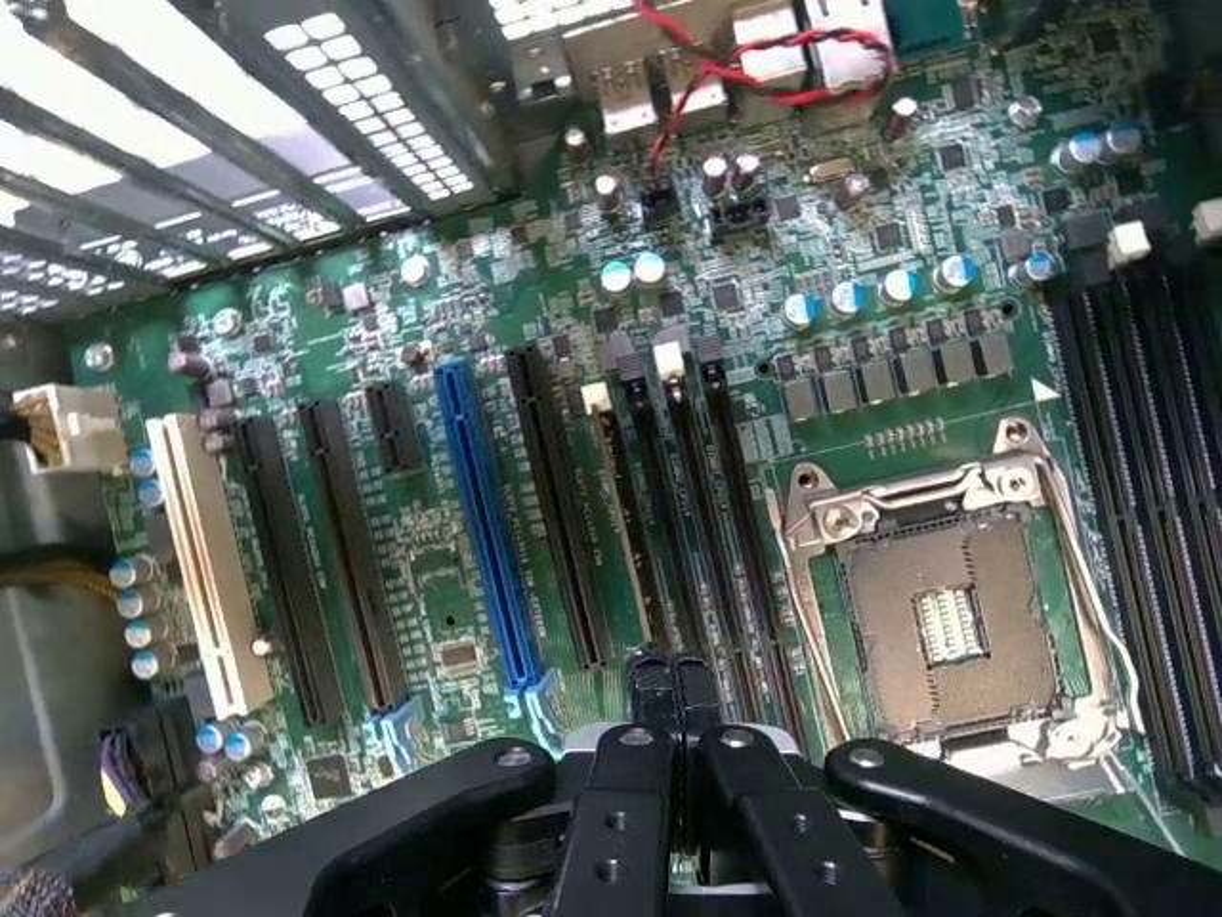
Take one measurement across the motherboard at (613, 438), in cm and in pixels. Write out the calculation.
Actual size ≈ 27.1 cm
Edges: (128, 444), (1094, 433)
Apparent size = √((1094 − 128)² + (444 − 433)²) = 966 px
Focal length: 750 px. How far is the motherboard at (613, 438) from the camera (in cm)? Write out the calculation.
Distance = focal length × actual size / apparent size = 750 × 27.1 / 966 = 21.0 cm
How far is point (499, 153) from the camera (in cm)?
19.4
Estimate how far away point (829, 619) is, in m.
0.20
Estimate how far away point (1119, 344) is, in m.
0.19
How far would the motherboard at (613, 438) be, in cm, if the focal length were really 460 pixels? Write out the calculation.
Distance = focal length × actual size / apparent size = 460 × 27.1 / 966 = 12.9 cm
